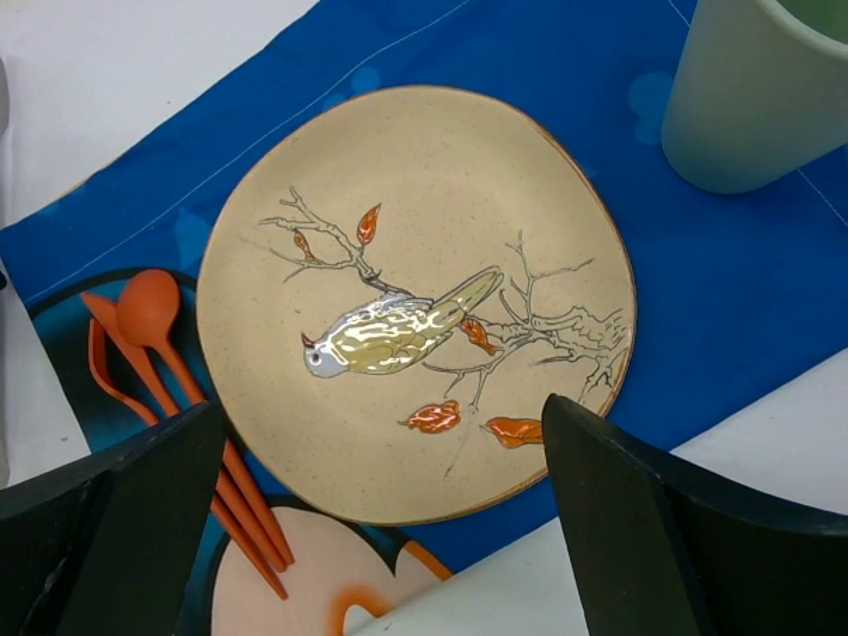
Compared with the jaws, is the beige bird-painted plate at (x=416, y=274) on the left or the right? Answer: right
Compared with the jaws, is the blue placemat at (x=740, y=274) on the left or the right? Answer: right
Compared with the jaws, is the pale green cup on the left or the right? Answer: right
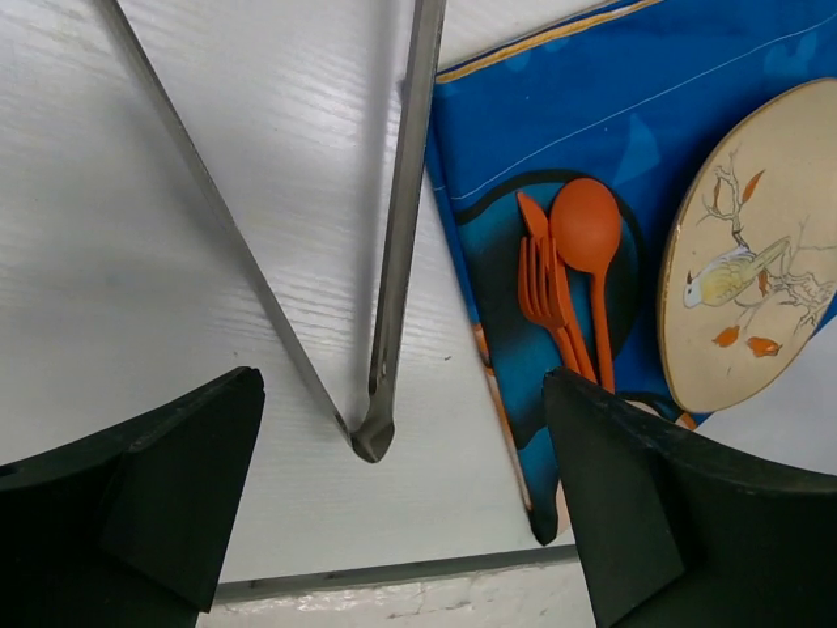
Compared with the jaws, is the blue placemat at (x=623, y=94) on the left or the right? Answer: right
Compared with the jaws, is the beige bird-painted plate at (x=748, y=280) on the left or the right? Answer: right
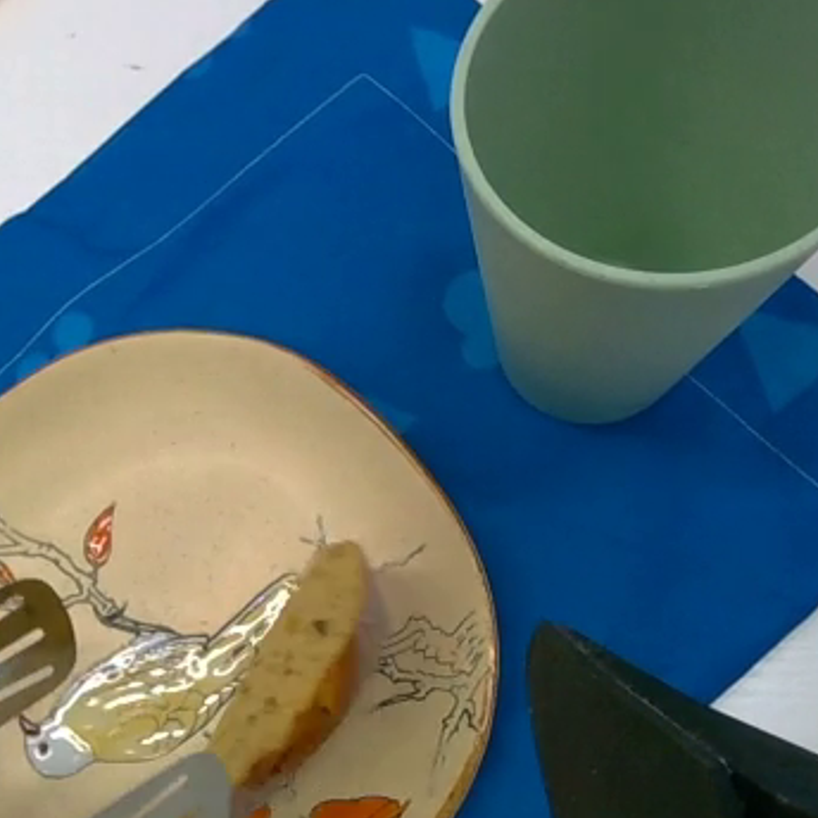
Compared with the jaws, is the pale green cup on the left or the right? Answer: right
Compared with the jaws, is the beige bird-painted plate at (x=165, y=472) on the left or the right? Answer: left
